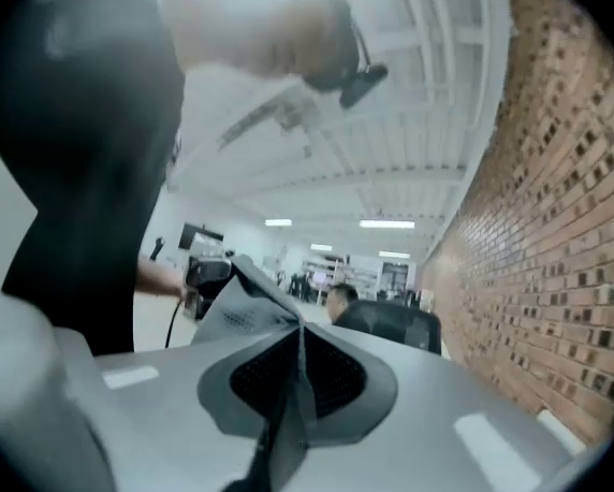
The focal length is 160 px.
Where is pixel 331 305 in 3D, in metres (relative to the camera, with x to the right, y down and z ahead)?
(0.164, 0.402, 1.048)

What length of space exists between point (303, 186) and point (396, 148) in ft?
6.237

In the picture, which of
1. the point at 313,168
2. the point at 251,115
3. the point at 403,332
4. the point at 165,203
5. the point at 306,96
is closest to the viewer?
the point at 403,332

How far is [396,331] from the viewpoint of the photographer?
392 millimetres

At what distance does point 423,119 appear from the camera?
49.22 inches

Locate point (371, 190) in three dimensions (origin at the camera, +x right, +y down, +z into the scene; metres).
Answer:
(1.252, -1.061, 2.904)

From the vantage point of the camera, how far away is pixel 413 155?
1.797 meters

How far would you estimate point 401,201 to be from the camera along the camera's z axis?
2977 mm

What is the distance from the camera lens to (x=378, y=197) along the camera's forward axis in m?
3.048

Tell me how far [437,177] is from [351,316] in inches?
97.00

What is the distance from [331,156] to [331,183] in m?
0.601

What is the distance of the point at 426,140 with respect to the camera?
1483 millimetres

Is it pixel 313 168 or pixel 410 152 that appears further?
pixel 313 168

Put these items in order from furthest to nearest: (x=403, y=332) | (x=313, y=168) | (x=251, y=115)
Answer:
(x=313, y=168) → (x=251, y=115) → (x=403, y=332)

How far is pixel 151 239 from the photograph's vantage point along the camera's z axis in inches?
127.19

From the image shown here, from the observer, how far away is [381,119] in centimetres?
145.7

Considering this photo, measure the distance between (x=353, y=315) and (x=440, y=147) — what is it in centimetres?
231.7

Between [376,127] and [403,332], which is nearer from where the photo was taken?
[403,332]

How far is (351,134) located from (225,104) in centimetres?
169.2

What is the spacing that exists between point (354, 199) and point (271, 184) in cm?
193.7

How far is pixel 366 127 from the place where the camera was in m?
1.623

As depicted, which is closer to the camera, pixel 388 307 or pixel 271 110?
pixel 388 307

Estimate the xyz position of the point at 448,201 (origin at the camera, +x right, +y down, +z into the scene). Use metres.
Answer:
(2.671, -0.836, 2.445)
